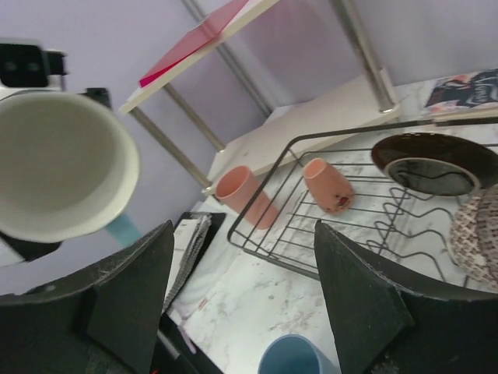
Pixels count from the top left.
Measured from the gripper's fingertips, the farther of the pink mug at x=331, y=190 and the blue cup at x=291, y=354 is the pink mug.
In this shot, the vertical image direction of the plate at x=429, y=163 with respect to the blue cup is up.
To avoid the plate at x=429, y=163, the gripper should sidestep left.
